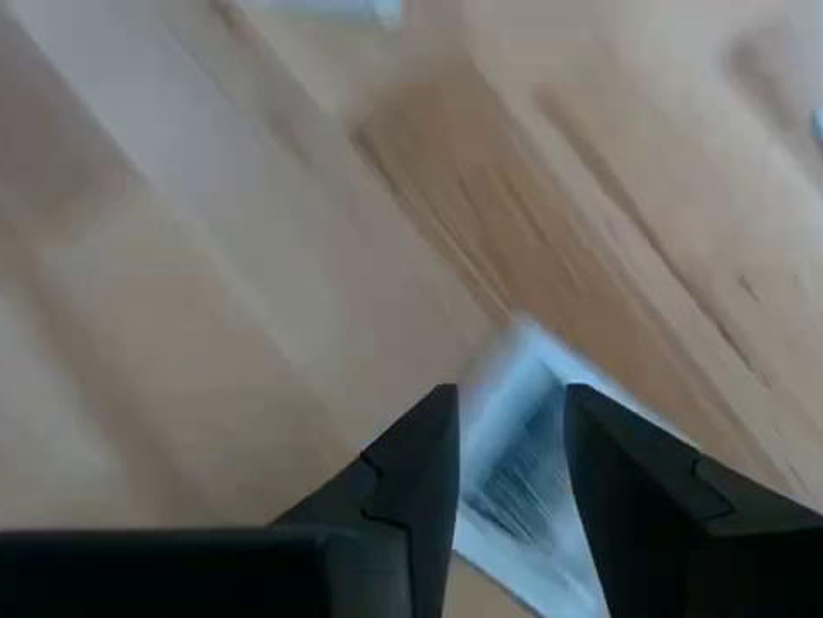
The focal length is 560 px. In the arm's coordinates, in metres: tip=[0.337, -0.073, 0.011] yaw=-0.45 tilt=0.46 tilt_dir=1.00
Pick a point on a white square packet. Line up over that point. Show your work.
White square packet: pixel (511, 450)
Where the gripper would land: (506, 399)
Offset right in the image ~ 0.001 m
Offset up in the image ~ -0.012 m
Image right, in the arm's axes = (cos(yaw), sin(yaw)) = (cos(-0.45), sin(-0.45)) = (0.900, -0.435)
Image up, in the arm's axes = (-sin(yaw), cos(yaw)) = (0.435, 0.900)
Move = offset right * image right + offset up * image up = 0.001 * (0.900, -0.435) + (-0.012) * (0.435, 0.900) = (-0.004, -0.011) m
New position = tip + move = (0.337, -0.073) + (-0.004, -0.011) = (0.333, -0.084) m
Distance to move = sqrt((-0.004)**2 + (-0.011)**2) = 0.012 m
Lined up before moving (within 0.02 m)? 0.012 < 0.02, so yes
